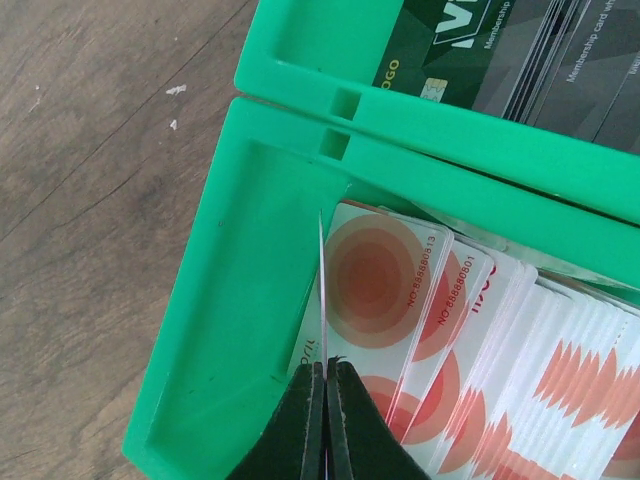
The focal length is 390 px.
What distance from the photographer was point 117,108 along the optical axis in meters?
0.24

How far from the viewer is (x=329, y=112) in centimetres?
9.4

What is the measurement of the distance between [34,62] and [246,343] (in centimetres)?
27.5

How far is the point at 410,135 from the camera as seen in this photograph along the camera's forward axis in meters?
0.09

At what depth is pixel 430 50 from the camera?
0.466 ft

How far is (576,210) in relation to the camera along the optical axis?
2.92 inches

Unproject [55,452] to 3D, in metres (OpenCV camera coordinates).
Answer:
(-0.188, 0.146, 0.271)

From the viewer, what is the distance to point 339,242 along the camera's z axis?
6.57 inches

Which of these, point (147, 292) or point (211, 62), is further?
point (147, 292)

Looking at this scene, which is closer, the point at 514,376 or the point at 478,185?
the point at 478,185

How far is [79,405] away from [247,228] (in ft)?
0.75

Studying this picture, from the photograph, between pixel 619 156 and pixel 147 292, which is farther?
pixel 147 292

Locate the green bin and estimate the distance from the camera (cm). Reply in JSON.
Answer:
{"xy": [205, 330], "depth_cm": 12.4}

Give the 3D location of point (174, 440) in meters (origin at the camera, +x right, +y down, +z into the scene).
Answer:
(-0.049, 0.064, 0.127)

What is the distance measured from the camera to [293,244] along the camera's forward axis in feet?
0.48

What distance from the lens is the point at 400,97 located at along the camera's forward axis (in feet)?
0.28

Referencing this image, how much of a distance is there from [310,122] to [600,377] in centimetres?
11.8

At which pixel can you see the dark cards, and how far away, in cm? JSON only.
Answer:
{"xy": [540, 60], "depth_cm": 12.6}

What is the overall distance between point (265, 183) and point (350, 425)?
75 millimetres
